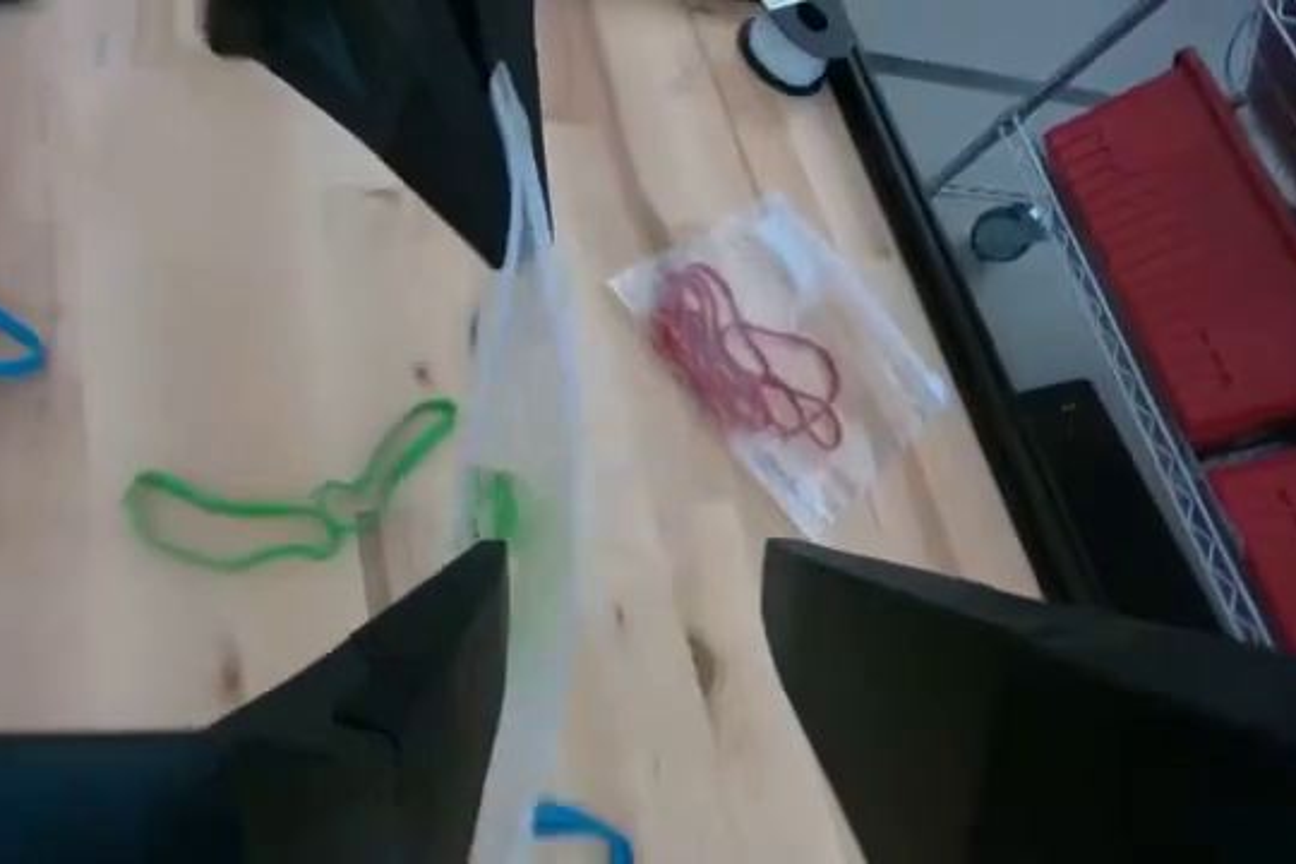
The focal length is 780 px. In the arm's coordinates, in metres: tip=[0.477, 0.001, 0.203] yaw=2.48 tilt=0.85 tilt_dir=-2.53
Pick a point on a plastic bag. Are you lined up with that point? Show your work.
Plastic bag: at (800, 368)
Spot straight below the gripper: (413, 717)
Error right in the picture ≈ 0.193 m
Error up in the picture ≈ 0.184 m
Picture right, in the arm's axes = (cos(yaw), sin(yaw)) = (cos(2.48), sin(2.48)) = (-0.789, 0.614)
Picture up, in the arm's axes = (-sin(yaw), cos(yaw)) = (-0.614, -0.789)
Move = error right × picture right + error up × picture up = 0.193 × (-0.789, 0.614) + 0.184 × (-0.614, -0.789) = (-0.265, -0.027) m
New position = tip + move = (0.477, 0.001) + (-0.265, -0.027) = (0.212, -0.026) m
Length of the move = √((-0.265)² + (-0.027)²) = 0.266 m
Lined up (within 0.02 m)? 0.266 ≥ 0.02, so no
